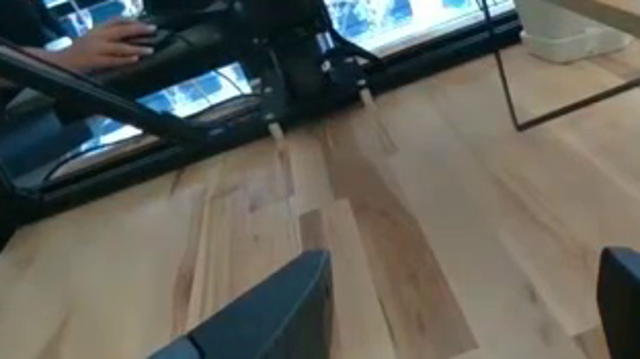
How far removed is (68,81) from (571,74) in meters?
0.509

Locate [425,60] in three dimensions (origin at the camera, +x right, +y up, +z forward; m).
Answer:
(0.123, 0.137, 0.752)

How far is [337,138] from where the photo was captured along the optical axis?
0.675 meters

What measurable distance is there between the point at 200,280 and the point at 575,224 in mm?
279

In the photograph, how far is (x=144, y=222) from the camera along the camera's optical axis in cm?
66.3

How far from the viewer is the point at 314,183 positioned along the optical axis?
59.8 centimetres

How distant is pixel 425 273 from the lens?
41.7cm

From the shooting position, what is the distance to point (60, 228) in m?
0.730

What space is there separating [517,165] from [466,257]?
0.377 ft

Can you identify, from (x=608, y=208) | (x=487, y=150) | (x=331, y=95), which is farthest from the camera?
(x=331, y=95)

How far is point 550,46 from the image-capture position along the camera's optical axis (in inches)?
25.39

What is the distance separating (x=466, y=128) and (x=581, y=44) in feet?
0.515

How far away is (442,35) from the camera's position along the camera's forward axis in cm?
80.3

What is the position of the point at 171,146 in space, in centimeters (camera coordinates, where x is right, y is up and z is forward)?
(-16.6, 3.8, 79.1)

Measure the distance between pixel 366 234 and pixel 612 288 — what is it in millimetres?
394

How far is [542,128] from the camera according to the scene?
53.5 centimetres

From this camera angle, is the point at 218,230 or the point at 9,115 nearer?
the point at 218,230

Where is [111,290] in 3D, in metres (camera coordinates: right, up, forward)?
(-0.163, -0.088, 0.561)

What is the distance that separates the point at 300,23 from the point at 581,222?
413 millimetres

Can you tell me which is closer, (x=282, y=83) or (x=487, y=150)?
(x=487, y=150)

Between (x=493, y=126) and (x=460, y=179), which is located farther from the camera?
(x=493, y=126)

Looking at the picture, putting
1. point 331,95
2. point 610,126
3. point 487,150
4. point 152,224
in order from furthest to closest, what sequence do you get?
1. point 331,95
2. point 152,224
3. point 487,150
4. point 610,126

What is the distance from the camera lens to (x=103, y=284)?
578 mm
